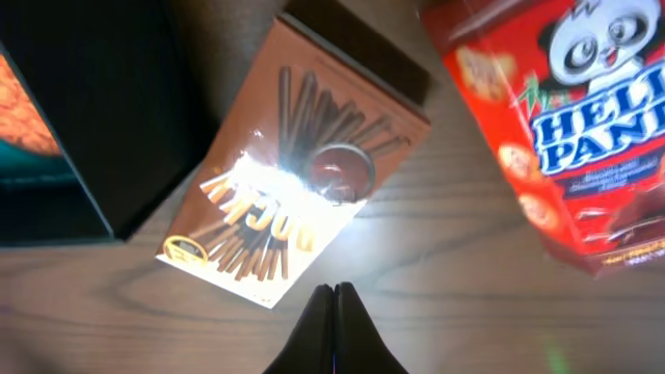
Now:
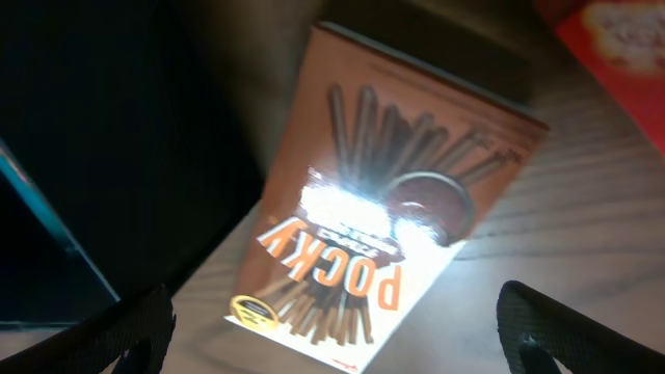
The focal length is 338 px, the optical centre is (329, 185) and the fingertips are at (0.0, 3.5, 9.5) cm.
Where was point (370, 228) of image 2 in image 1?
[297, 184]
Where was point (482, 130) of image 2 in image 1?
[388, 119]
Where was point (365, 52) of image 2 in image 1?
[313, 47]
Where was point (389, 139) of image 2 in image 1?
[321, 116]
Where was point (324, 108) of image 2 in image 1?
[275, 83]
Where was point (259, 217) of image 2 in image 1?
[204, 167]
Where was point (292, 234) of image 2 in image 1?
[232, 183]
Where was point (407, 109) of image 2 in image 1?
[338, 95]
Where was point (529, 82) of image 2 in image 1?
[425, 89]
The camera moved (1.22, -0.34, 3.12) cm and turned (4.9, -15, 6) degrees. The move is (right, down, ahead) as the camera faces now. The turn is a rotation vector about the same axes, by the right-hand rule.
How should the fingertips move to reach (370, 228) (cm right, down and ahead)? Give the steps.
Same point in image 1: (297, 184)
Lens distortion: small
With the camera's turn undone = (297, 184) rotated by (-4.9, 15, -6) degrees = (388, 212)
Parallax in x = 388 - 370 = 18 px
Pixels from centre = 388 - 329 = 59 px
Depth = (focal length · move right - pixels from centre · move ahead) / parallax = (338 · 1.22 - 59 · 3.12) / 18 = (412.36 - 184.08) / 18 = 228.28 / 18 = 12.7 cm
Right of the camera = (x - centre x) · depth / focal length = (370 - 329) · 12.7 / 338 = 1.5 cm
Down from the camera = (y - centre y) · depth / focal length = (228 - 185) · 12.7 / 338 = 1.6 cm
From the fingertips = (right, down, depth) - fingertips = (1.5, 1.6, 12.7) - (0.0, 3.5, 9.5) = (1.5, -1.9, 3.2) cm
Between the fingers? no
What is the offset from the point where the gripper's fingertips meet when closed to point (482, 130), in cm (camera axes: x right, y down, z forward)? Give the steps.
Same point in image 1: (388, 119)
Lens distortion: small
With the camera's turn undone = (388, 119) rotated by (-4.9, 15, -6) degrees = (478, 134)
Parallax in x = 478 - 482 = -4 px, too small to triangulate
Depth ≈ 10.0 cm
Right of the camera = (x - centre x) · depth / focal length = (482 - 329) · 10.0 / 338 = 4.5 cm
Down from the camera = (y - centre y) · depth / focal length = (130 - 185) · 10.0 / 338 = -1.6 cm
From the fingertips = (right, down, depth) - fingertips = (4.5, -1.6, 10.0) - (0.0, 3.5, 9.5) = (4.5, -5.1, 0.5) cm
Between the fingers? no
